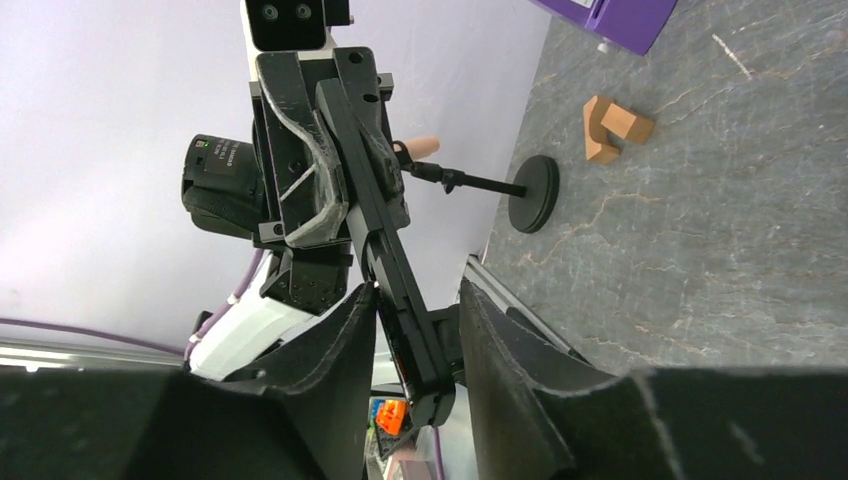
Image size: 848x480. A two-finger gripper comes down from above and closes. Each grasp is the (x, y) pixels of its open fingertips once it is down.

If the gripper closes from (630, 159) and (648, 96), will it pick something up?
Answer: Yes

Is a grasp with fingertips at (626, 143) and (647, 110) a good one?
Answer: Yes

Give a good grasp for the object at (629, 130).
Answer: [[621, 145], [644, 104]]

